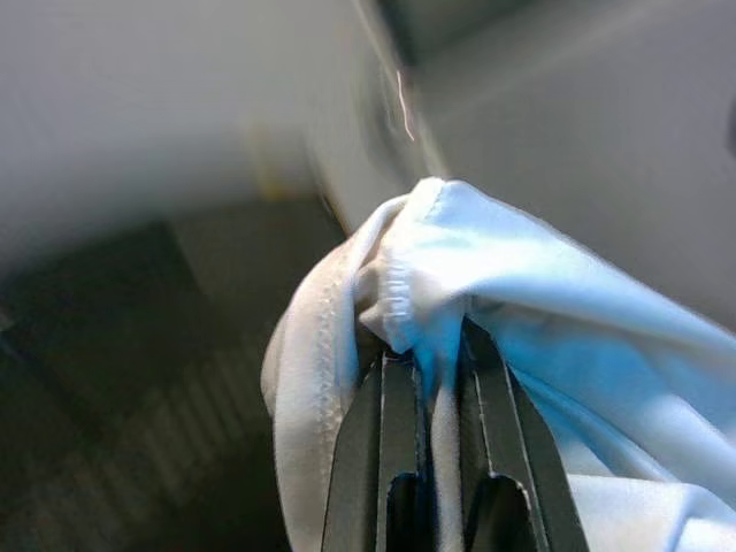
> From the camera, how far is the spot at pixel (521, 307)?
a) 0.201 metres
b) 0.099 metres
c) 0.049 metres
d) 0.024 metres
b
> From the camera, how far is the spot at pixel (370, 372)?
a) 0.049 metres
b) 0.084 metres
b
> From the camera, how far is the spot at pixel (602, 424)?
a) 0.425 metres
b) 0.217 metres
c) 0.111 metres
c
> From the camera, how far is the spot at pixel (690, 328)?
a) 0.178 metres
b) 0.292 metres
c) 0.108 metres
c
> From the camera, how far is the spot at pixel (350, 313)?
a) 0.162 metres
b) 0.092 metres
b
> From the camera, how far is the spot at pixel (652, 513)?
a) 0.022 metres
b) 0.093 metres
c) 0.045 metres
b
